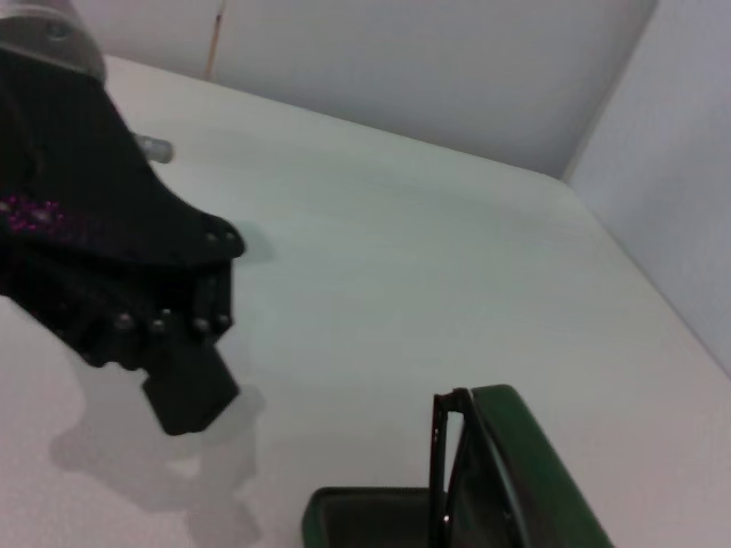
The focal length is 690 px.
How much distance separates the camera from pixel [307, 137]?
61.7 cm

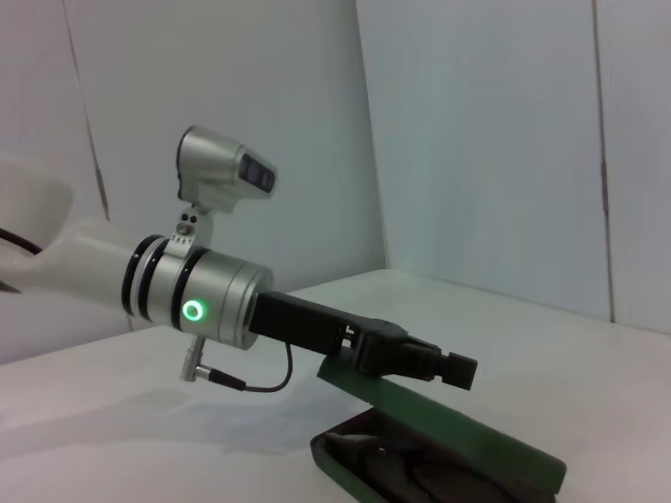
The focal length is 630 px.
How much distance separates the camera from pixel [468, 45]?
68.6 cm

